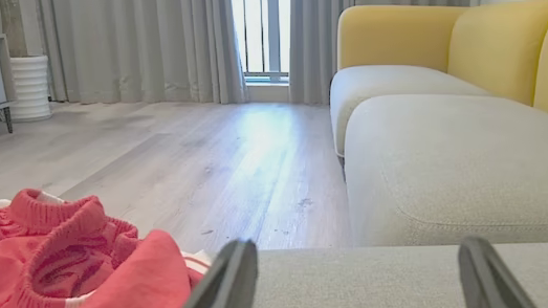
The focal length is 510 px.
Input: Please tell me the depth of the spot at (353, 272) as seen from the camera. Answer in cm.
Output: The depth of the spot at (353, 272) is 41.5cm.
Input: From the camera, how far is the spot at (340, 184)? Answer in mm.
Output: The spot at (340, 184) appears at a camera distance of 1960mm.
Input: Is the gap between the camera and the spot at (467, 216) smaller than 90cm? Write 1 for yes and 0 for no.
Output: 1
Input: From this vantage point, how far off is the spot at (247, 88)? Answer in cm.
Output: The z-distance from the camera to the spot at (247, 88) is 393.5cm.
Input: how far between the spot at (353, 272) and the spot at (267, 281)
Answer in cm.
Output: The Euclidean distance from the spot at (353, 272) to the spot at (267, 281) measures 7.1cm.
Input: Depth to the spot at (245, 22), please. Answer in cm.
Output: The spot at (245, 22) appears at a camera distance of 396.2cm.
